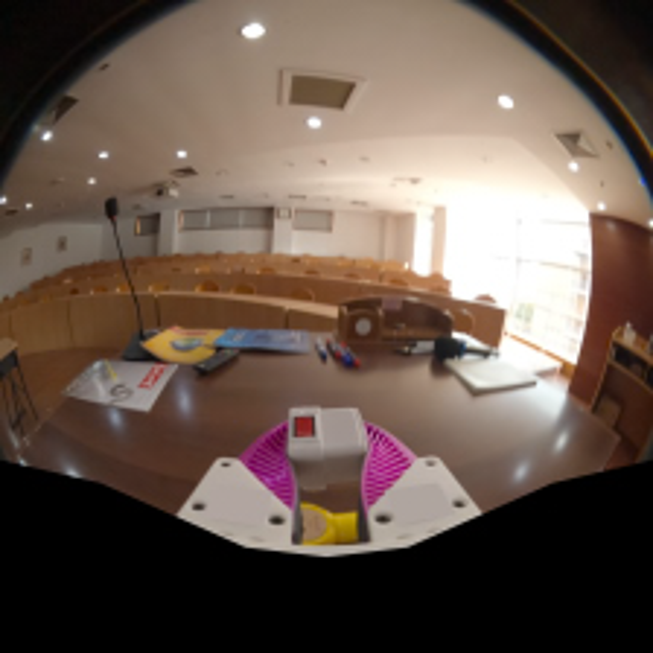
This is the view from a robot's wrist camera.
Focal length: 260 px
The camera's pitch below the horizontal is 15 deg.
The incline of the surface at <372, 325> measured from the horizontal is 76 deg.
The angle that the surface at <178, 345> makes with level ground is 8 deg.
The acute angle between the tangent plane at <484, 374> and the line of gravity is 89 deg.
